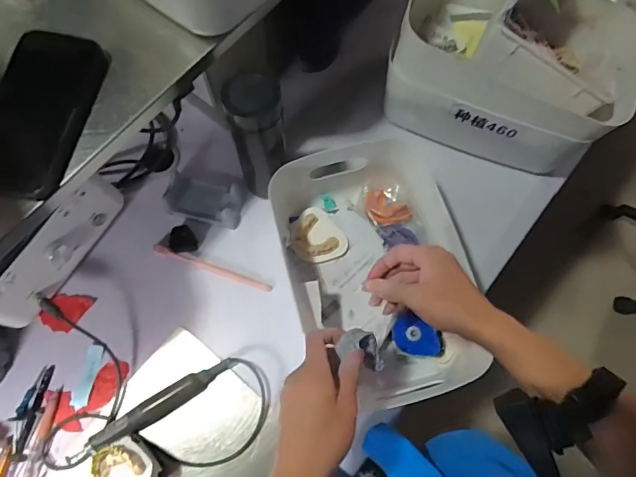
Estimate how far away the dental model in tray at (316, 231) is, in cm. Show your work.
Edge pixels: (291, 239), (348, 239)
Physical span ≈ 8.0 cm
Apparent span = 348 − 291 = 57 px
Focal length ≈ 450 px
Depth = focal length × physical span / apparent span = 450 × 8.0 / 57 = 63.2 cm
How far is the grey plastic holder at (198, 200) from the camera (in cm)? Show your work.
Edge pixels: (166, 188), (241, 209)
Physical span ≈ 11.0 cm
Apparent span = √((241 − 166)² + (209 − 188)²) = 78 px
Depth = focal length × physical span / apparent span = 450 × 11.0 / 78 = 63.5 cm
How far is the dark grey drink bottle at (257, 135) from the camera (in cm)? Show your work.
Edge pixels: (249, 72), (262, 198)
Physical span ≈ 15.6 cm
Apparent span = √((262 − 249)² + (198 − 72)²) = 127 px
Depth = focal length × physical span / apparent span = 450 × 15.6 / 127 = 55.3 cm
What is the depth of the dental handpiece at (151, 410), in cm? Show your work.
Edge pixels: (91, 449), (230, 359)
Physical span ≈ 21.1 cm
Apparent span = √((230 − 91)² + (449 − 359)²) = 166 px
Depth = focal length × physical span / apparent span = 450 × 21.1 / 166 = 57.2 cm
